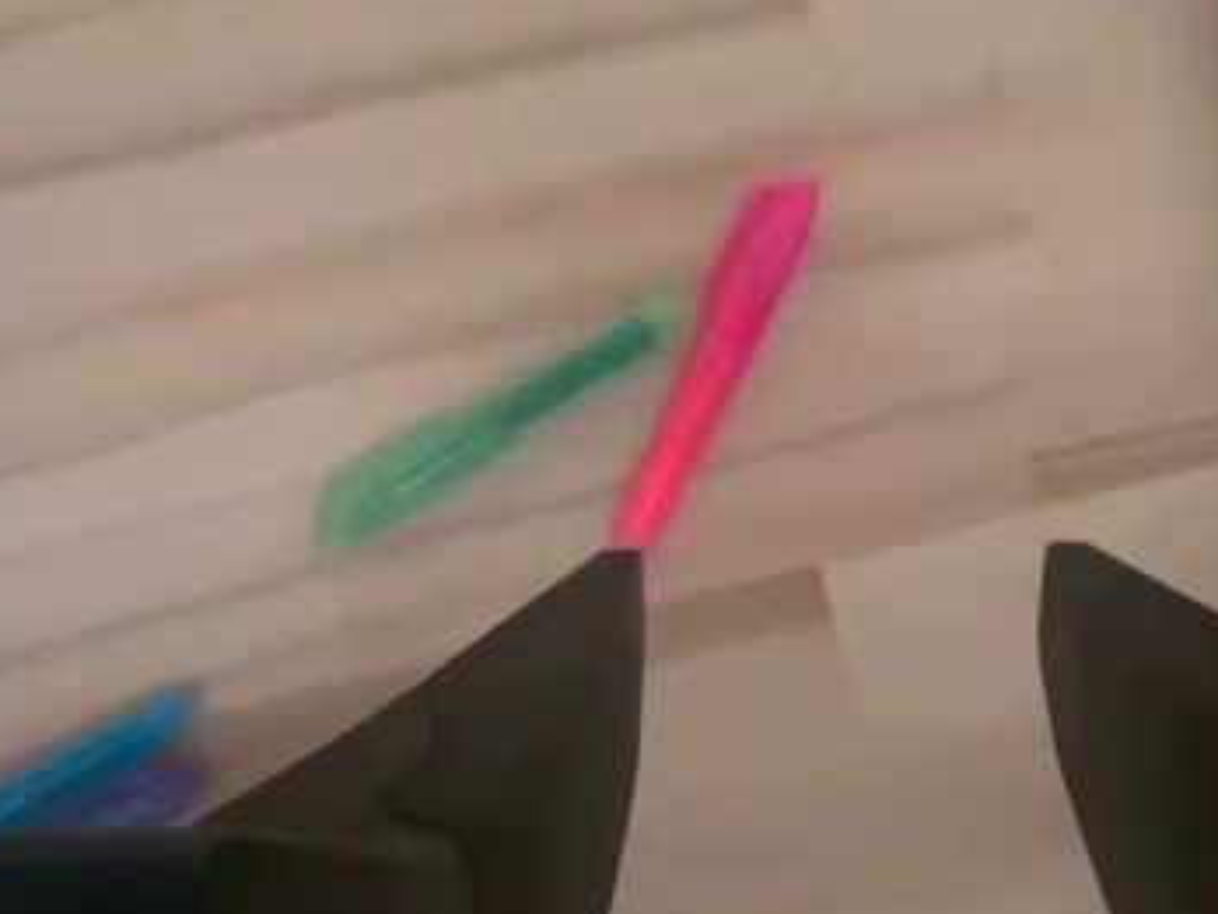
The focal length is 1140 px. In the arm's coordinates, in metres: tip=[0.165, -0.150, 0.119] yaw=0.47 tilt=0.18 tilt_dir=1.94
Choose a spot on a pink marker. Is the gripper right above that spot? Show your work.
Pink marker: at (715, 362)
Going straight down, the gripper lands at: (780, 366)
Offset right in the picture ≈ -0.015 m
Offset up in the picture ≈ 0.002 m
Picture right, in the arm's axes = (cos(yaw), sin(yaw)) = (cos(0.47), sin(0.47)) = (0.892, 0.453)
Picture up, in the arm's axes = (-sin(yaw), cos(yaw)) = (-0.453, 0.892)
Move = offset right × picture right + offset up × picture up = -0.015 × (0.892, 0.453) + 0.002 × (-0.453, 0.892) = (-0.014, -0.005) m
New position = tip + move = (0.165, -0.150) + (-0.014, -0.005) = (0.151, -0.155) m
Distance to move = √((-0.014)² + (-0.005)²) = 0.015 m
Lined up (within 0.02 m)? 0.015 < 0.02, so yes
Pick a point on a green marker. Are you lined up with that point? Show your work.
Green marker: at (491, 428)
Going straight down, the gripper lands at: (780, 366)
Offset right in the picture ≈ -0.063 m
Offset up in the picture ≈ -0.013 m
Picture right, in the arm's axes = (cos(yaw), sin(yaw)) = (cos(0.47), sin(0.47)) = (0.892, 0.453)
Picture up, in the arm's axes = (-sin(yaw), cos(yaw)) = (-0.453, 0.892)
Move = offset right × picture right + offset up × picture up = -0.063 × (0.892, 0.453) + (-0.013) × (-0.453, 0.892) = (-0.050, -0.040) m
New position = tip + move = (0.165, -0.150) + (-0.050, -0.040) = (0.115, -0.190) m
Distance to move = √((-0.050)² + (-0.040)²) = 0.064 m
Lined up (within 0.02 m)? 0.064 ≥ 0.02, so no
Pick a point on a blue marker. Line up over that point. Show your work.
Blue marker: at (75, 761)
Going straight down, the gripper lands at: (780, 366)
Offset right in the picture ≈ -0.154 m
Offset up in the picture ≈ -0.084 m
Picture right, in the arm's axes = (cos(yaw), sin(yaw)) = (cos(0.47), sin(0.47)) = (0.892, 0.453)
Picture up, in the arm's axes = (-sin(yaw), cos(yaw)) = (-0.453, 0.892)
Move = offset right × picture right + offset up × picture up = -0.154 × (0.892, 0.453) + (-0.084) × (-0.453, 0.892) = (-0.099, -0.145) m
New position = tip + move = (0.165, -0.150) + (-0.099, -0.145) = (0.066, -0.295) m
Distance to move = √((-0.099)² + (-0.145)²) = 0.176 m
Lined up before moving (within 0.02 m)? 0.176 ≥ 0.02, so no
